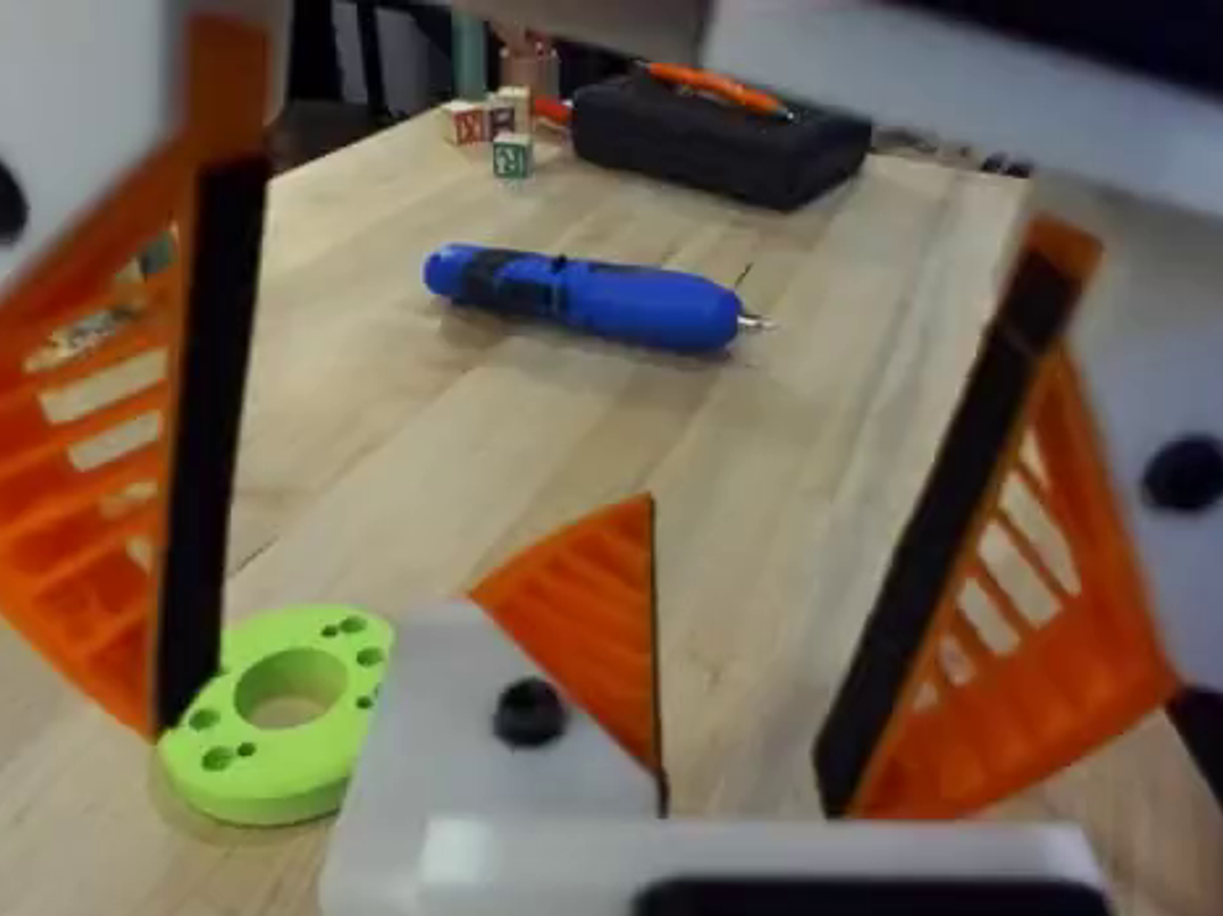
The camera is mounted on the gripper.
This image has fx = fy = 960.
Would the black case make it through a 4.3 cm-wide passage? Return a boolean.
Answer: false
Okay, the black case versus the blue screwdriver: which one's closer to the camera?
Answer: blue screwdriver
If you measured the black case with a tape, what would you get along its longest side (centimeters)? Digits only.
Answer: 25.9
